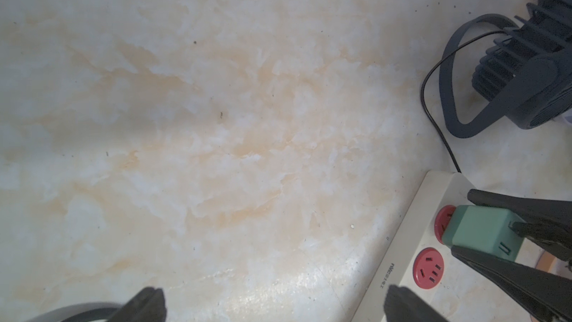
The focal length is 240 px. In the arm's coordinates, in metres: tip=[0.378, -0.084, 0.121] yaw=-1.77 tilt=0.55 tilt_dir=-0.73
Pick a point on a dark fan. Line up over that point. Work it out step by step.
Dark fan: at (538, 73)
Spot straight below the gripper: (228, 220)
Offset right in the image ≈ 0.224 m
Offset up in the image ≈ 0.108 m
Image right, in the arm's axes = (cos(yaw), sin(yaw)) = (cos(-1.77), sin(-1.77)) = (-0.198, -0.980)
Image up, in the arm's axes = (-sin(yaw), cos(yaw)) = (0.980, -0.198)
Move = offset right * image right + offset up * image up = 0.224 * (-0.198, -0.980) + 0.108 * (0.980, -0.198) = (0.061, -0.241) m
New position = tip + move = (0.378, -0.084) + (0.061, -0.241) = (0.439, -0.325) m
Distance to move = sqrt(0.061^2 + (-0.241)^2) = 0.249 m
Lined up before the move (within 0.02 m)? 0.249 >= 0.02, so no
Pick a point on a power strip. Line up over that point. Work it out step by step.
Power strip: at (415, 259)
Spot straight below the gripper: (228, 220)
Offset right in the image ≈ 0.169 m
Offset up in the image ≈ -0.040 m
Image right, in the arm's axes = (cos(yaw), sin(yaw)) = (cos(-1.77), sin(-1.77)) = (-0.198, -0.980)
Image up, in the arm's axes = (-sin(yaw), cos(yaw)) = (0.980, -0.198)
Move = offset right * image right + offset up * image up = 0.169 * (-0.198, -0.980) + (-0.040) * (0.980, -0.198) = (-0.073, -0.158) m
New position = tip + move = (0.378, -0.084) + (-0.073, -0.158) = (0.305, -0.242) m
Distance to move = sqrt((-0.073)^2 + (-0.158)^2) = 0.174 m
Lined up before the move (within 0.02 m)? 0.174 >= 0.02, so no
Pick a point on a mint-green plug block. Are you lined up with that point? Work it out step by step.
Mint-green plug block: at (477, 229)
Spot straight below the gripper: (228, 220)
Offset right in the image ≈ 0.196 m
Offset up in the image ≈ -0.007 m
Image right, in the arm's axes = (cos(yaw), sin(yaw)) = (cos(-1.77), sin(-1.77)) = (-0.198, -0.980)
Image up, in the arm's axes = (-sin(yaw), cos(yaw)) = (0.980, -0.198)
Move = offset right * image right + offset up * image up = 0.196 * (-0.198, -0.980) + (-0.007) * (0.980, -0.198) = (-0.046, -0.191) m
New position = tip + move = (0.378, -0.084) + (-0.046, -0.191) = (0.332, -0.275) m
Distance to move = sqrt((-0.046)^2 + (-0.191)^2) = 0.196 m
Lined up (within 0.02 m)? 0.196 >= 0.02, so no
